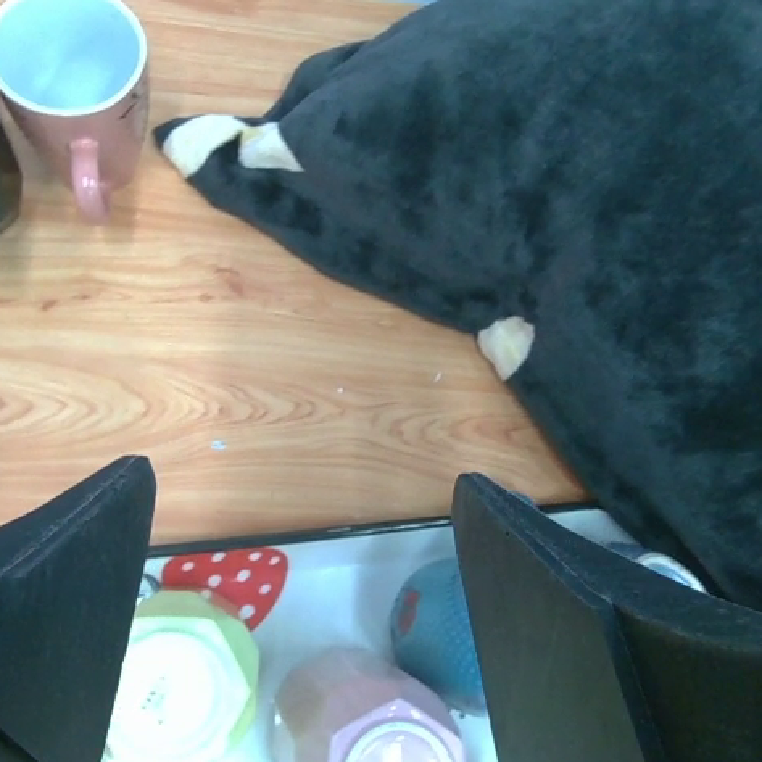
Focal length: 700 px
(1) Suppose two grippers wait at opposite side edges of the image. Which one, left or right, has the shorter reach to the pink mug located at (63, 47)?
Solution: left
(2) To grab the pink mug, should the gripper move toward the left or right side of the image?
Solution: left
